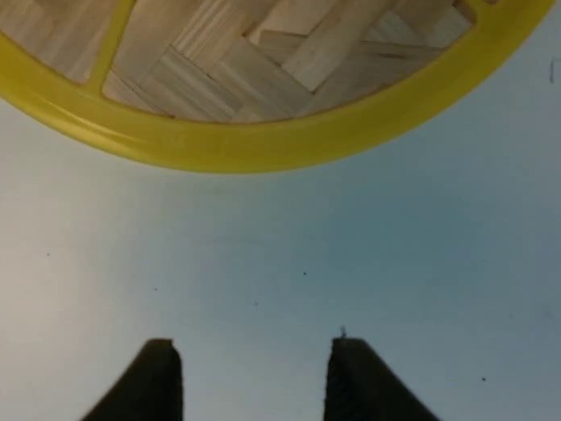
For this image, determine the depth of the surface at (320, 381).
That's 23.7 cm.
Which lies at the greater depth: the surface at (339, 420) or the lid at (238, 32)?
The lid at (238, 32) lies farther out.
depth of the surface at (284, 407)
Roughly 23.7 cm.
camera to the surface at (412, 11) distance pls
21.1 cm.
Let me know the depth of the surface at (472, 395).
It's about 24.4 cm away.
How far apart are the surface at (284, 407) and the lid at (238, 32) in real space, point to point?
Close to 11.9 cm.
